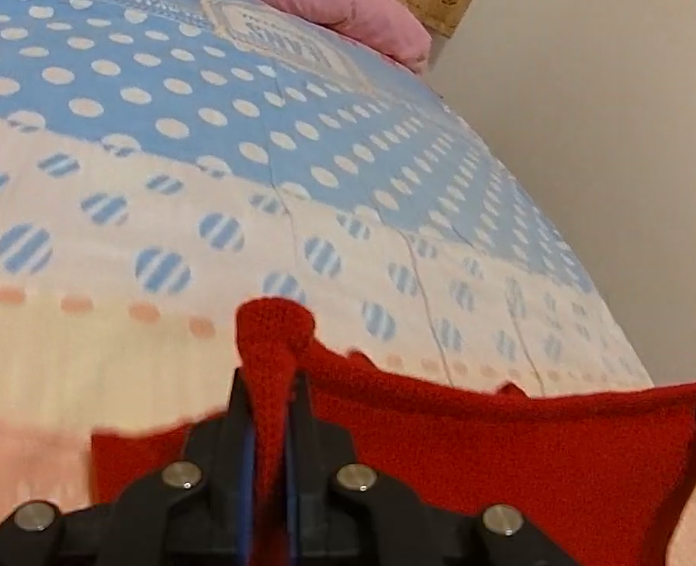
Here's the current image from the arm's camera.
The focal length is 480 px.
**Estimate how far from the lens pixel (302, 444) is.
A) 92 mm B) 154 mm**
A)

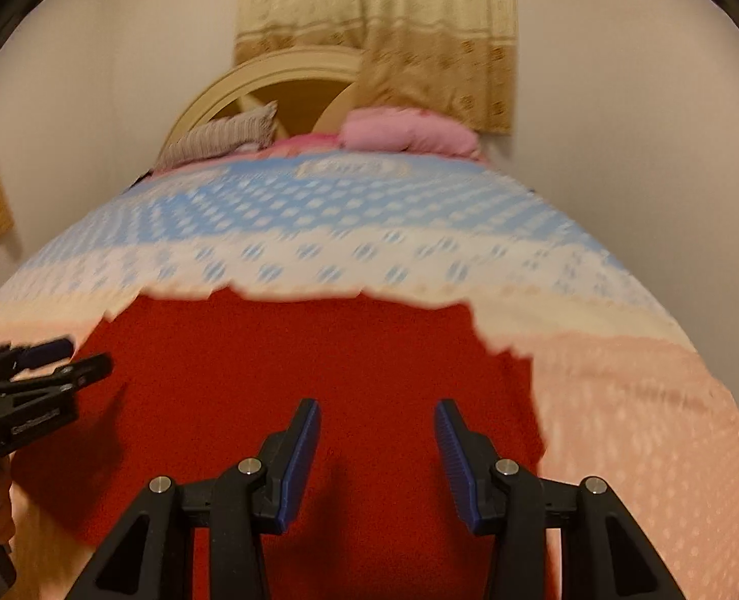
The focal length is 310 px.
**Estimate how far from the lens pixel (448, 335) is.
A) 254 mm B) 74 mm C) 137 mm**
A)

